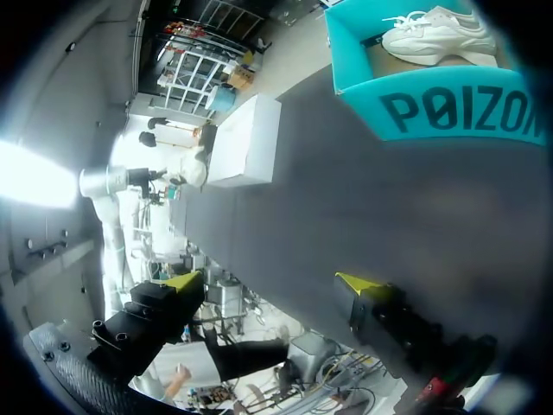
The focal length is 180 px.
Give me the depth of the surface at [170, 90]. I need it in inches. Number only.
127.3

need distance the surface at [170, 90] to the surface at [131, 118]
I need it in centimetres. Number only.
133.9

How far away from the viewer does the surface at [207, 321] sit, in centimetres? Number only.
178.6

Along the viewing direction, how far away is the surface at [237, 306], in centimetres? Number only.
196.1

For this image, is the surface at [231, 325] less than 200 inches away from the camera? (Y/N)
Y

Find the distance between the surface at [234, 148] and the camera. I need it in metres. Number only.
0.795

